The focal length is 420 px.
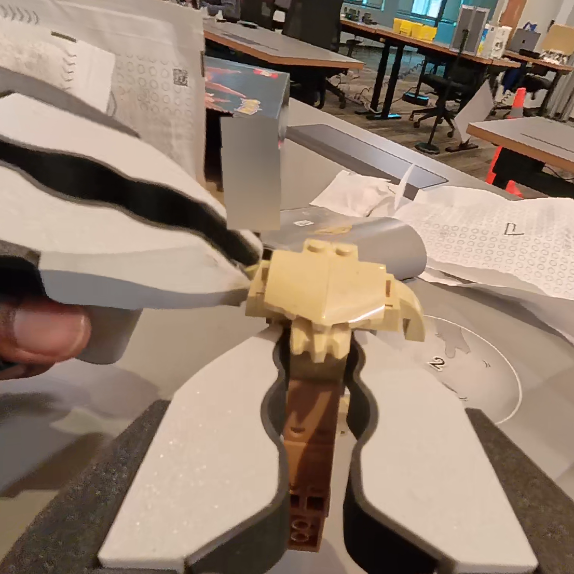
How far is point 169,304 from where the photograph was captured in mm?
126

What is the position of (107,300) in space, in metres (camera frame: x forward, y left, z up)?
(0.120, 0.049, -0.006)

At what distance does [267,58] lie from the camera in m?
2.373

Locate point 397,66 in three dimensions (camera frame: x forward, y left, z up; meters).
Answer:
(4.665, -1.141, 2.146)

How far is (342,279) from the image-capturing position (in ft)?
0.371

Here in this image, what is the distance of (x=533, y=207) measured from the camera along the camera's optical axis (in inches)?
17.06

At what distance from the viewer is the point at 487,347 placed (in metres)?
0.291

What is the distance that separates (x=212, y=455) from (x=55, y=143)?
0.111m

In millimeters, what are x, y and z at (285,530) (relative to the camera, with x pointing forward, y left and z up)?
(68, 0, -44)

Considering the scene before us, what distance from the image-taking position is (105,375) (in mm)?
230

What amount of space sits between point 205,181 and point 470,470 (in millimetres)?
430

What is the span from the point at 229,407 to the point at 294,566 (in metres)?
0.108

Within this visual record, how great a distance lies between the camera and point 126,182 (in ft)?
0.454

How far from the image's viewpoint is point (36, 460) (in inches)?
7.18

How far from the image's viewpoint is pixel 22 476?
175 millimetres
